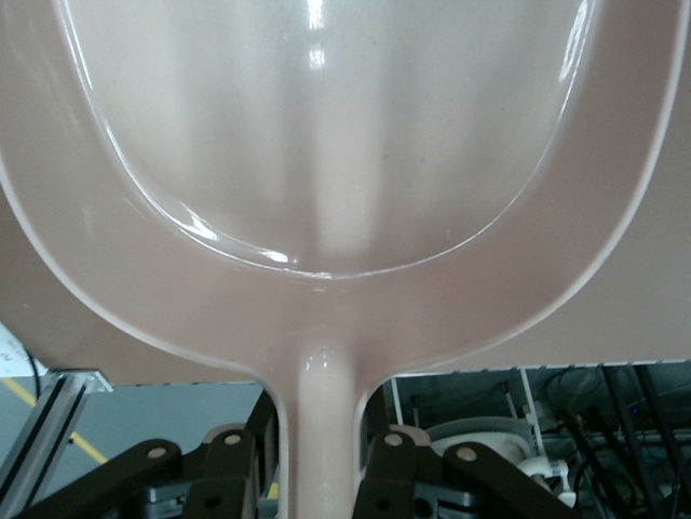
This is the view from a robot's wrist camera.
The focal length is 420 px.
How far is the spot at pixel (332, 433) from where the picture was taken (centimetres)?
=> 13.2
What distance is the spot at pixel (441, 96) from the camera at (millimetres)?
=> 163
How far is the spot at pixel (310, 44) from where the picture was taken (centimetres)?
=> 15.4
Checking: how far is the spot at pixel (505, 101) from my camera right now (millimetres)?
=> 163
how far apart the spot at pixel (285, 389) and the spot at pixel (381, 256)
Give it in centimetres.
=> 7.5
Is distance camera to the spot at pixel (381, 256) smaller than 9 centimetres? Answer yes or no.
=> No.
